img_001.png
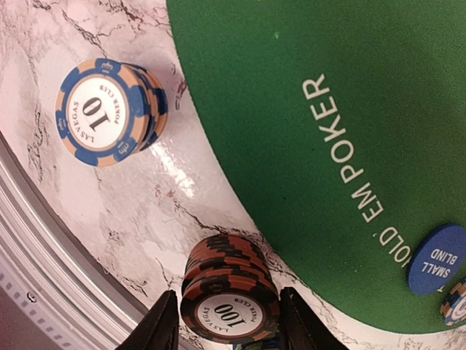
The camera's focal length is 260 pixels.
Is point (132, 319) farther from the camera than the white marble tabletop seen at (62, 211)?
Yes.
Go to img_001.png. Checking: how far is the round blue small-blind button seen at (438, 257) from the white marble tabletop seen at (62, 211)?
21.6 centimetres
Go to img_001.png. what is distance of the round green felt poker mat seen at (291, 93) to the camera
Somewhere near 9.5 centimetres.
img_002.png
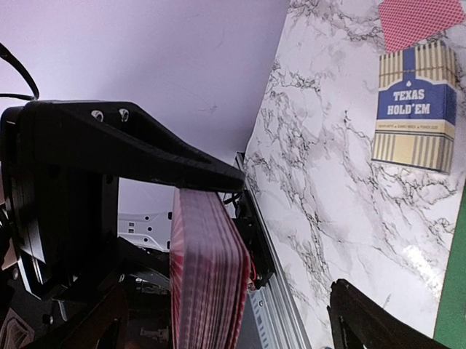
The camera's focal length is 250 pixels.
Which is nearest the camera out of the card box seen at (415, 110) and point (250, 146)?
I'd say the card box seen at (415, 110).
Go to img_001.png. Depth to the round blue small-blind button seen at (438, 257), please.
It's 10.9 centimetres away.
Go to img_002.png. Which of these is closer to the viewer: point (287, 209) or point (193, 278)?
The closer one is point (193, 278).
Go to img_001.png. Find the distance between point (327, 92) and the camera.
It's about 9.4 centimetres away.
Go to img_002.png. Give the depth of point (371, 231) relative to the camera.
Its depth is about 19.0 centimetres.
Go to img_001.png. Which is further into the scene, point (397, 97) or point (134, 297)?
Point (134, 297) is deeper.
